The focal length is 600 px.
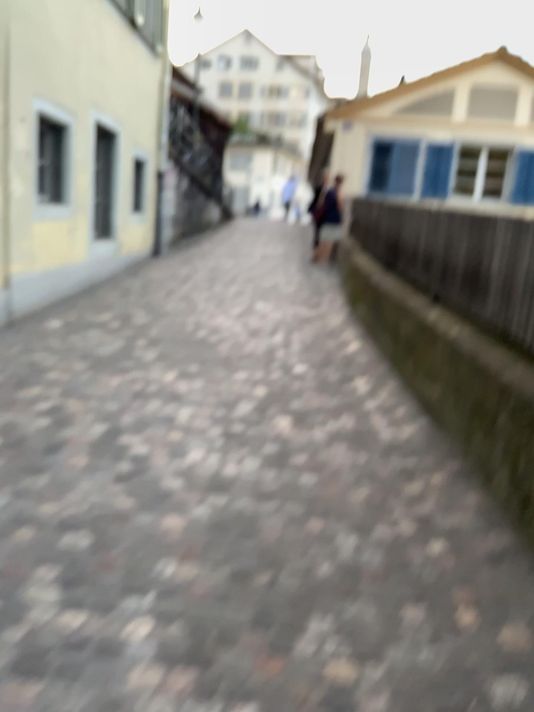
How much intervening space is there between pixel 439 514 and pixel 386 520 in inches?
9.8

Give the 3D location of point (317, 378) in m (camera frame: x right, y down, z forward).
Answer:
(0.39, 0.23, 4.57)

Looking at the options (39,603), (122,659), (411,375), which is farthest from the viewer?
(411,375)

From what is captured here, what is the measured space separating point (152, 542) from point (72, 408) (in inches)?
55.7

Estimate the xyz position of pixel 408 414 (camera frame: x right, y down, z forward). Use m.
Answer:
(0.92, 0.43, 3.87)

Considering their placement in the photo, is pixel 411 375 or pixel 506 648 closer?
pixel 506 648

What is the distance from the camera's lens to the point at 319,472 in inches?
120

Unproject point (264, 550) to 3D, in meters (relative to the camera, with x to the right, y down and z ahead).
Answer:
(-0.01, 0.79, 2.35)

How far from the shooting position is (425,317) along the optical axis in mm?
3854

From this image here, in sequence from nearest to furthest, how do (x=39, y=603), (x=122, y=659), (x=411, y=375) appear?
(x=122, y=659) → (x=39, y=603) → (x=411, y=375)

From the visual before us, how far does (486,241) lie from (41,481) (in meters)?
2.56

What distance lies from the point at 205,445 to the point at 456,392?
1402 millimetres

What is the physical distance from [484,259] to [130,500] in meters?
2.24

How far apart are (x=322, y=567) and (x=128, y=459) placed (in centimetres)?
116

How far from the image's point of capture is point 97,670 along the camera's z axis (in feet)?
5.57

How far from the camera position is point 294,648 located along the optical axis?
6.12 feet

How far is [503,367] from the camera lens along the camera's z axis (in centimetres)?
283

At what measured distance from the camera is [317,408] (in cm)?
394

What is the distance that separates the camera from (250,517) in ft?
8.43

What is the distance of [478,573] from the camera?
90.2 inches

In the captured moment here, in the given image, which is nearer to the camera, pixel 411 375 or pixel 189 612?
pixel 189 612

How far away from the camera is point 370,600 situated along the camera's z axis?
2.13 meters

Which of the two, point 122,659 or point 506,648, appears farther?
point 506,648
